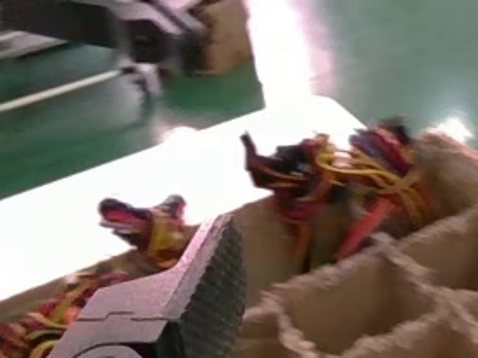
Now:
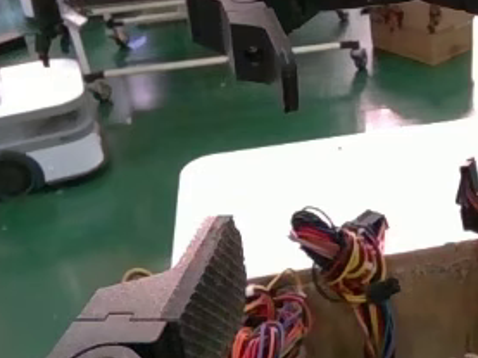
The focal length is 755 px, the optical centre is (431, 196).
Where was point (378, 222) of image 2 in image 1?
[177, 201]
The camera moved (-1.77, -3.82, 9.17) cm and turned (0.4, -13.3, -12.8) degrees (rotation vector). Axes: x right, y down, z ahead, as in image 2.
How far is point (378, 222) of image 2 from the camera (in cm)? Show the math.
Same point in image 1: (177, 201)
Lens distortion: small
With the camera's turn undone = (177, 201) rotated by (-0.4, 13.3, 12.8) degrees = (364, 171)
Parallax in y = 171 - 222 = -51 px
Pixels from centre = 171 - 196 = -25 px
Depth = (focal length · move down - pixels from centre · move ahead) / parallax = (755 · (-3.82) - (-25) · 9.17) / (-51) = (-2884.1 - (-229.25)) / (-51) = -2654.85 / (-51) = 52.1 cm
